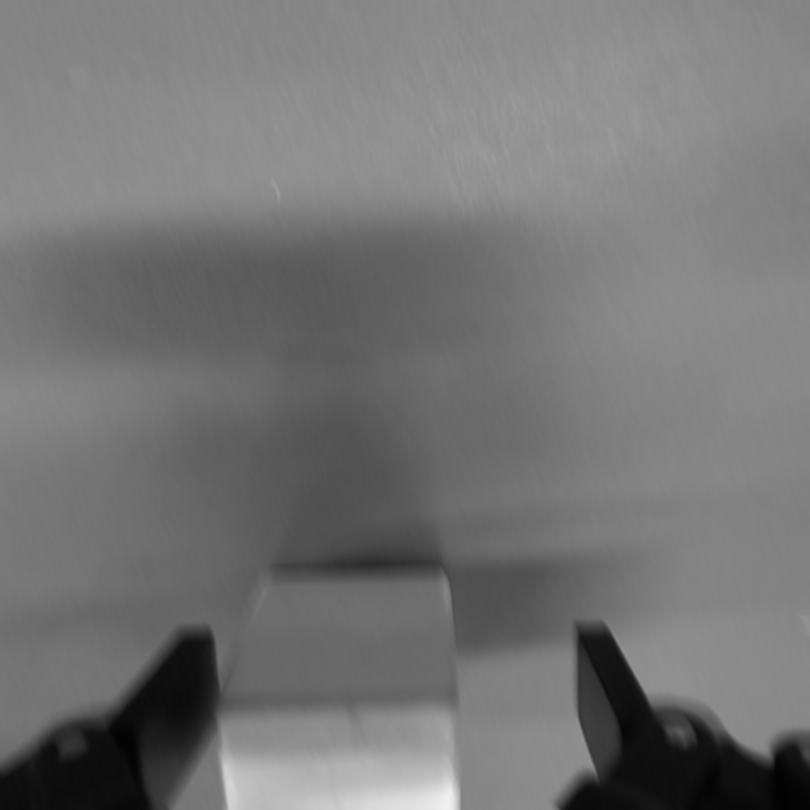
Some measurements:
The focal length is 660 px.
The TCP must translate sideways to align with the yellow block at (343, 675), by 0.9 centimeters left.
